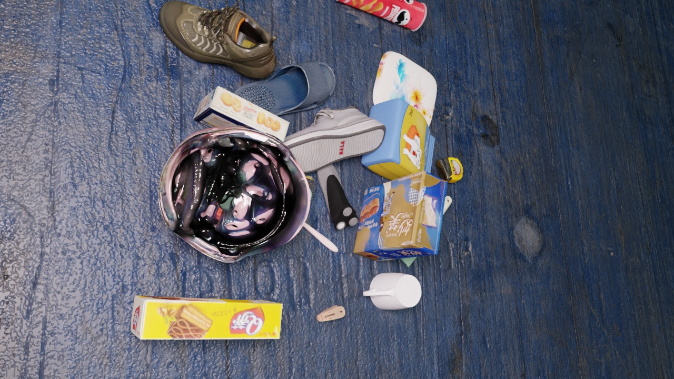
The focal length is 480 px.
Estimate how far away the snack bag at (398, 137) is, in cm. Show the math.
Endpoints: (395, 98), (395, 179)
Physical size ≈ 19.0 cm
Size in pixels = 179 - 98 = 81 px
Distance = focal length · physical size / size in pixels = 480 · 19.0 / 81 = 112.6 cm
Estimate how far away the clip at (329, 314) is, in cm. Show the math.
Endpoints: (316, 316), (345, 310)
Physical size ≈ 6.1 cm
Size in pixels = √((345 - 316)² + (316 - 310)²) = 30 px
Distance = focal length · physical size / size in pixels = 480 · 6.1 / 30 = 97.6 cm
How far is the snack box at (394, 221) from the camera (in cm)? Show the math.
Endpoints: (359, 214), (443, 214)
Physical size ≈ 17.6 cm
Size in pixels = 443 - 359 = 84 px
Distance = focal length · physical size / size in pixels = 480 · 17.6 / 84 = 100.6 cm
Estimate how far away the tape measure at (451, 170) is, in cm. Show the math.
Endpoints: (437, 169), (463, 169)
Physical size ≈ 6.6 cm
Size in pixels = 463 - 437 = 26 px
Distance = focal length · physical size / size in pixels = 480 · 6.6 / 26 = 121.8 cm
